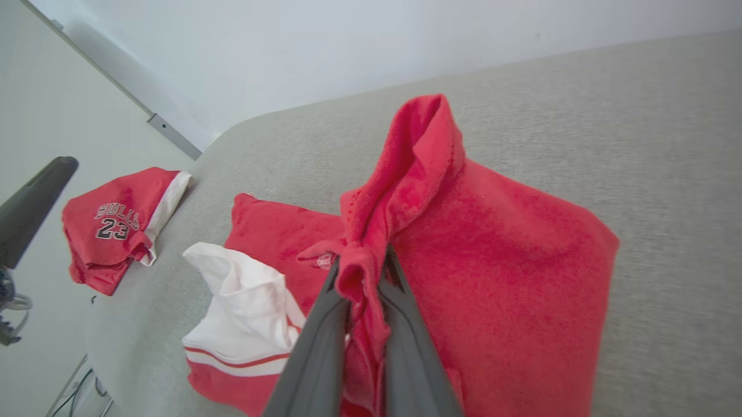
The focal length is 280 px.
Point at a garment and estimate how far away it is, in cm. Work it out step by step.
Position in the image: (117, 216)
Edges: (88, 284), (135, 173)
Apparent span = sqrt((135 - 88)**2 + (284 - 173)**2) = 121 px
Real span ~ 18.2 cm
Distance = focal length * real span / apparent span = 280 * 18.2 / 121 = 42.1 cm
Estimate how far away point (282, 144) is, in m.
0.416
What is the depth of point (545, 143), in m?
0.200
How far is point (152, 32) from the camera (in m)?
0.802
